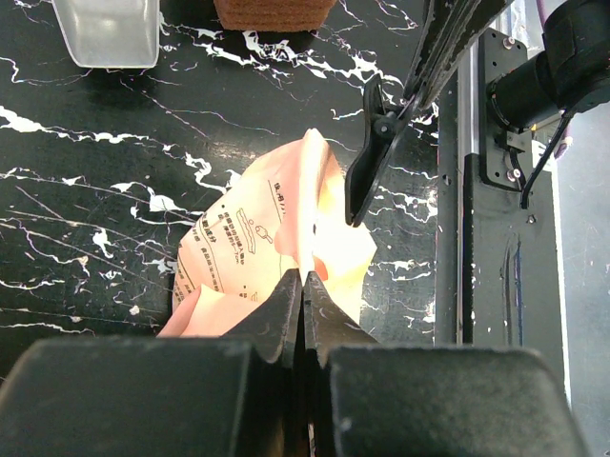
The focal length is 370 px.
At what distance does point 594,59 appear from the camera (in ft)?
0.998

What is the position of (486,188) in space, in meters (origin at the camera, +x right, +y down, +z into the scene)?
(0.195, -0.047, 0.400)

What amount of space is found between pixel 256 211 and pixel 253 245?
0.67 inches

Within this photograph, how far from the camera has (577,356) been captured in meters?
0.396

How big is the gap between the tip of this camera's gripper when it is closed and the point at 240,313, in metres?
0.047

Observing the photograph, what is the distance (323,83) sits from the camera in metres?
0.355

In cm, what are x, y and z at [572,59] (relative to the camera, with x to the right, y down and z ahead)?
(22.8, -14.8, 31.6)

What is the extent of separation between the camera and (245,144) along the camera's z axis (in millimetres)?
315

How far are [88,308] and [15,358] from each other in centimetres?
4.8

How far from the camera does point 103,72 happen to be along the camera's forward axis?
0.935 feet

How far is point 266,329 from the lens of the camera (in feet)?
0.282

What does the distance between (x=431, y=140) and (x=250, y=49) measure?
0.659ft

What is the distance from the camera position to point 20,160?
25.4 cm

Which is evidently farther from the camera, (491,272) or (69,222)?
(491,272)

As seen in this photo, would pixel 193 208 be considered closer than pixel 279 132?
Yes

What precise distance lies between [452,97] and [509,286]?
0.727 ft

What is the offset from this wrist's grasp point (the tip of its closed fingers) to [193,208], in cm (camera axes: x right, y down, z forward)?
(-8.6, -3.8, 14.0)

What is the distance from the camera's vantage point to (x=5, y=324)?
234 mm

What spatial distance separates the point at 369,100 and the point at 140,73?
0.223 metres

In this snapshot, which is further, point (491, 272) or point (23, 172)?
point (491, 272)

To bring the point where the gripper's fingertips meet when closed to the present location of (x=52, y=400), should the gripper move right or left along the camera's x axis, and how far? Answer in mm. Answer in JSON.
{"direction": "left", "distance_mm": 19}

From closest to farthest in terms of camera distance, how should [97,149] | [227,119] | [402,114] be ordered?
[402,114]
[97,149]
[227,119]

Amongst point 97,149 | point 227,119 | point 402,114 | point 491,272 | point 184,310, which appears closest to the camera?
point 402,114

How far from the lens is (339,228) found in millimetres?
195

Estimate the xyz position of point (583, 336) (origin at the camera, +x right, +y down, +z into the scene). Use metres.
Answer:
(0.306, 0.116, 0.405)

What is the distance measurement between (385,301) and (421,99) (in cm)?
21.4

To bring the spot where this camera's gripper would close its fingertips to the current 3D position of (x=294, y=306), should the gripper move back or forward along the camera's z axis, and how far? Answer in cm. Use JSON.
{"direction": "back", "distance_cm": 4.6}
